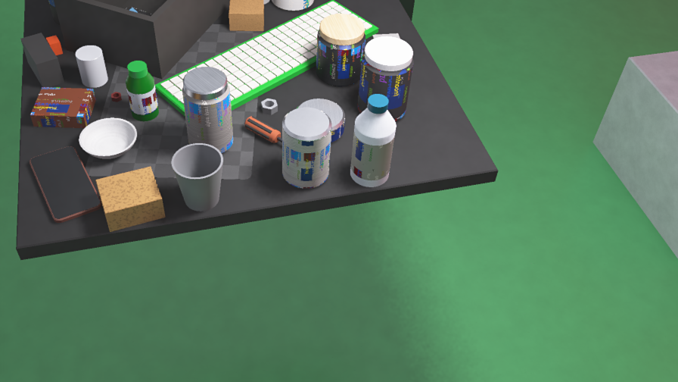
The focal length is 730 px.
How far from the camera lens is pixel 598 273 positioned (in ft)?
7.321

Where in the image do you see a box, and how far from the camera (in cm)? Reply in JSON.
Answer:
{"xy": [130, 198], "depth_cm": 104.7}

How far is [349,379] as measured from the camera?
1.938 m

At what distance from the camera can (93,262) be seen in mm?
2153

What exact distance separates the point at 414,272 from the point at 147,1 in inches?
44.98

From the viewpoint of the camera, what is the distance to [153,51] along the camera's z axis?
1.262 m

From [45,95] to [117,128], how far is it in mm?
142

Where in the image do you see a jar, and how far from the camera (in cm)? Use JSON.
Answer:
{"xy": [340, 49], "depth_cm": 124.9}

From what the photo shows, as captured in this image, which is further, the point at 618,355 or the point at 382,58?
the point at 618,355

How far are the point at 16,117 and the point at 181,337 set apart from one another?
1.125 meters

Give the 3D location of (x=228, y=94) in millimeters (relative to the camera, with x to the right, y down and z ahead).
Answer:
(-169, -148, 1113)

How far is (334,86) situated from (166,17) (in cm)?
31.5

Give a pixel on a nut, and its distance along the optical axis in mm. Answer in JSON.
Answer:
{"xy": [269, 106], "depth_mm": 1266}

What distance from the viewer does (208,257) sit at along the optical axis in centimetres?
219.0

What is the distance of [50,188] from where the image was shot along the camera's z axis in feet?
3.599

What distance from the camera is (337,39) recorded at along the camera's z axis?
48.77 inches

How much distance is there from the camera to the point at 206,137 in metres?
1.139

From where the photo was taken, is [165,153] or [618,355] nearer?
[165,153]

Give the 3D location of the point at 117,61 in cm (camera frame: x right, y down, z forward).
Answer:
(-40.0, -23.4, 131.2)

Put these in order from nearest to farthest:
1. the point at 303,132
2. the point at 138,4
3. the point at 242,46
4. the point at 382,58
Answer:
the point at 303,132, the point at 382,58, the point at 242,46, the point at 138,4

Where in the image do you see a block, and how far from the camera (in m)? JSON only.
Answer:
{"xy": [42, 60], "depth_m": 1.236}
